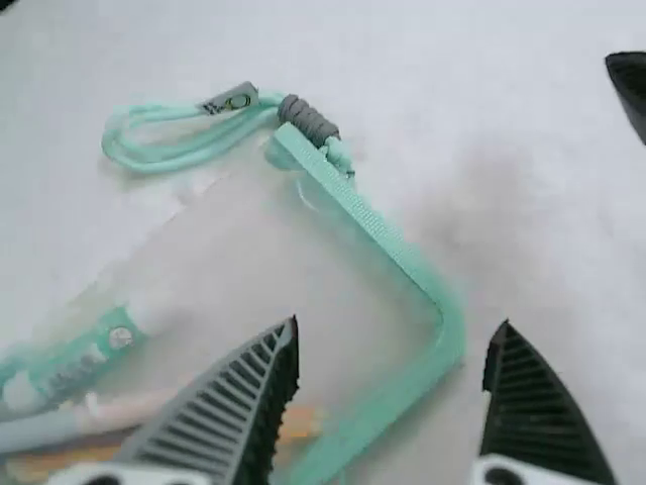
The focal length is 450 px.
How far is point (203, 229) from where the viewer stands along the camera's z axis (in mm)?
238

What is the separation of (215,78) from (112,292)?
0.137 m

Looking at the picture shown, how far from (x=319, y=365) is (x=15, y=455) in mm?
134

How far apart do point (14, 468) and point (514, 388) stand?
208mm

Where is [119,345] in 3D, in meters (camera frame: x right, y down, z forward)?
(-0.096, 0.047, 0.214)

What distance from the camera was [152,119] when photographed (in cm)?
26.7

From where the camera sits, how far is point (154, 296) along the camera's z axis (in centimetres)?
22.8

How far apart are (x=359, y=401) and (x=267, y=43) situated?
0.211m

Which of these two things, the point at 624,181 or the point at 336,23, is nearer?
the point at 624,181

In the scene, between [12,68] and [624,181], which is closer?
[624,181]

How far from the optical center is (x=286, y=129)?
237 millimetres

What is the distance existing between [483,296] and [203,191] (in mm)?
153

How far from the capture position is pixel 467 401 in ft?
0.641

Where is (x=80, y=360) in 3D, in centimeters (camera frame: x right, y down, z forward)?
(-11.1, 5.3, 20.8)

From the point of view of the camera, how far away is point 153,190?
25.0 cm

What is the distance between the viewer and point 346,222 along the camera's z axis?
0.229 m

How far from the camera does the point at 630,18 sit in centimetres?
25.1

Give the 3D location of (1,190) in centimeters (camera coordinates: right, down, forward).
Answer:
(-18.5, -3.1, 26.2)

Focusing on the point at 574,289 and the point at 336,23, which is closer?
the point at 574,289

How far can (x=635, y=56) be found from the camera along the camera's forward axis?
0.146 m

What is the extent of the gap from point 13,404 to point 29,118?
17.1cm
